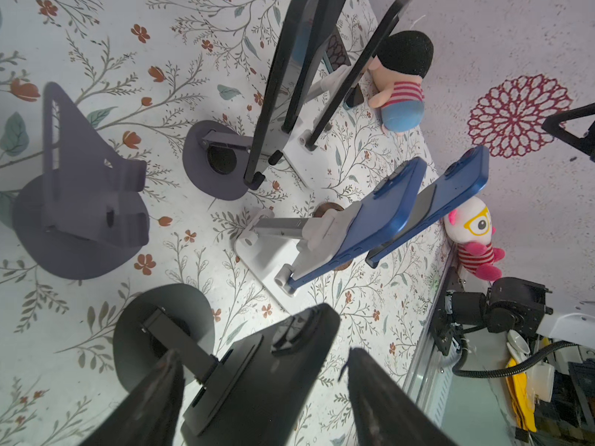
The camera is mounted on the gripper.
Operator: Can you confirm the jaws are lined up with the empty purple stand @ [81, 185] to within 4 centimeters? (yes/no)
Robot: No
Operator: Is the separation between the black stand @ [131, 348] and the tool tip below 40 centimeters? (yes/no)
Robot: Yes
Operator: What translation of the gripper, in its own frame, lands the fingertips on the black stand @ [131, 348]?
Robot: 11 centimeters to the left, 8 centimeters down, 7 centimeters forward
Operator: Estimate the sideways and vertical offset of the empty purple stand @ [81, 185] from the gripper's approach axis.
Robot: 9 centimeters to the left, 5 centimeters up
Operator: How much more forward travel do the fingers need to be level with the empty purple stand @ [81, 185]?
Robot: 5 centimeters
